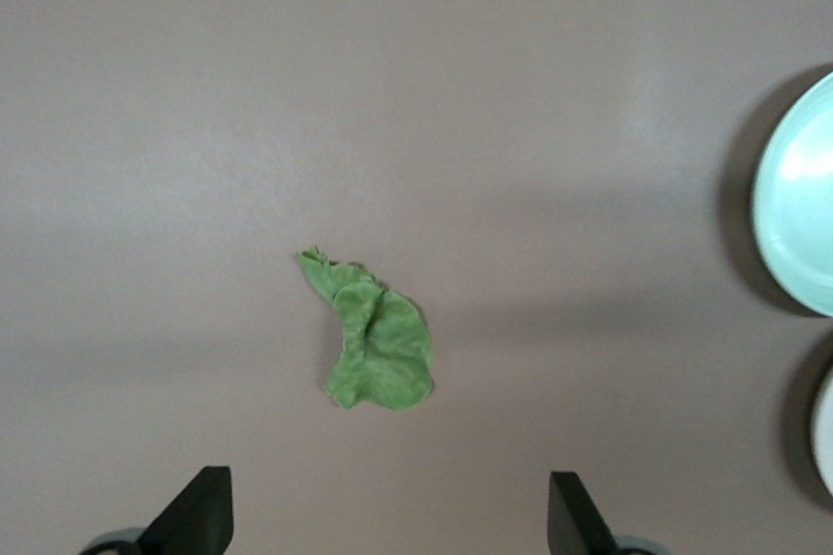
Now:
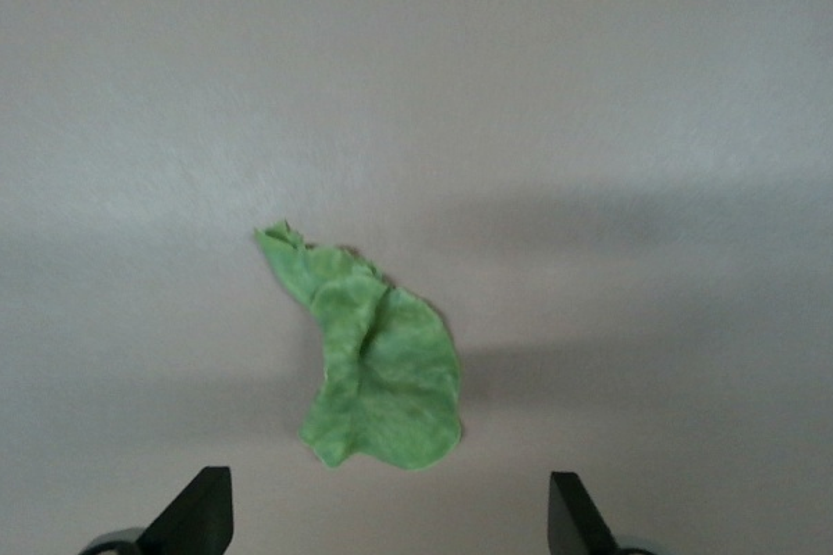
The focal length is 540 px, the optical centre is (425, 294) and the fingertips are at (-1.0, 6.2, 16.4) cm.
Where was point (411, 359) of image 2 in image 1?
[398, 337]
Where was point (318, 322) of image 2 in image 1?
[338, 312]
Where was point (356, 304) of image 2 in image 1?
[362, 301]
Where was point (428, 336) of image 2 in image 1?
[409, 322]
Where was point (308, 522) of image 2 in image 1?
[329, 447]
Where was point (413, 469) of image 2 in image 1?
[399, 409]
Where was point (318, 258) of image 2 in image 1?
[338, 271]
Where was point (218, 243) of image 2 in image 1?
[270, 260]
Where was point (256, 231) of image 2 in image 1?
[296, 252]
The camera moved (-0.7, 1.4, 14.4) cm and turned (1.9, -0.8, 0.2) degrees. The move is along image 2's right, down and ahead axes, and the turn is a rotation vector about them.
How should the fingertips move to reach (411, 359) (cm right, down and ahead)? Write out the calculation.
Match in image 1: (398, 337)
Lens distortion: small
Without the rotation = (398, 337) rotated by (-1.9, 0.8, -0.2) degrees = (406, 355)
Disparity in x = 406 − 411 = -5 px, too small to triangulate
Depth ≈ 27.7 cm
Right of the camera = (x − centre x) × depth ÷ focal length = (411 − 425) × 27.7 ÷ 540 = -0.7 cm
Down from the camera = (y − centre y) × depth ÷ focal length = (359 − 294) × 27.7 ÷ 540 = 3.3 cm
Offset = (right, down, depth) − fingertips = (-0.7, 3.3, 27.7) − (-1.0, 6.2, 16.4) = (0.3, -2.9, 11.3) cm
Between the fingers? no
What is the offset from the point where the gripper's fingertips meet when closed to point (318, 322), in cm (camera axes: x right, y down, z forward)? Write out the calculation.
Match in image 1: (338, 312)
Lens distortion: small
Without the rotation = (338, 312) rotated by (-1.9, 0.8, -0.2) degrees = (346, 330)
Disparity in x = 346 − 318 = 28 px
Pixels from centre = 346 − 425 = -79 px
Depth = (focal length × move right − pixels from centre × move ahead) ÷ disparity = (540 × (-0.7) − (-79) × 14.4) ÷ 28 = (-378 − (-1137.6)) ÷ 28 = 759.6 ÷ 28 = 27.1 cm
Right of the camera = (x − centre x) × depth ÷ focal length = (318 − 425) × 27.1 ÷ 540 = -5.4 cm
Down from the camera = (y − centre y) × depth ÷ focal length = (322 − 294) × 27.1 ÷ 540 = 1.4 cm
Offset = (right, down, depth) − fingertips = (-5.4, 1.4, 27.1) − (-1.0, 6.2, 16.4) = (-4.4, -4.8, 10.7) cm
Between the fingers? no
